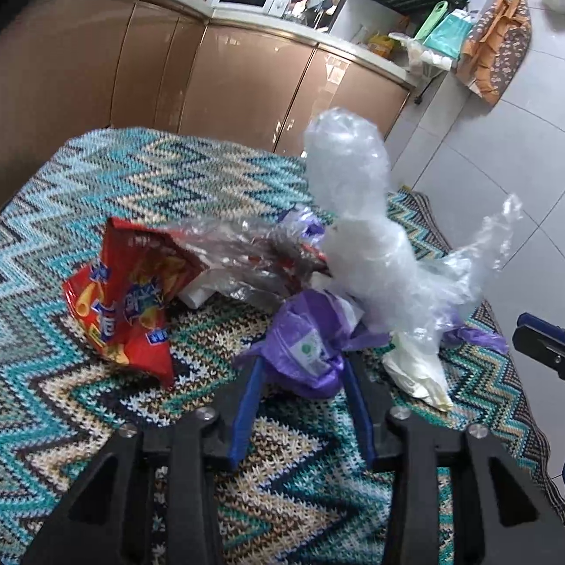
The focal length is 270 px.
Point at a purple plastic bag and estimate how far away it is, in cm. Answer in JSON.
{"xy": [308, 334], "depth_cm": 11.2}
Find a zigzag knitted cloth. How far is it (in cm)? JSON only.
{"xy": [289, 470], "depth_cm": 11.6}
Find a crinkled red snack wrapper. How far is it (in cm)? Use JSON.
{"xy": [117, 297], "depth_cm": 9.7}
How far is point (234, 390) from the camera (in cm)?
8.7
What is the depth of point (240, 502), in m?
0.096
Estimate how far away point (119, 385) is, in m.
0.109
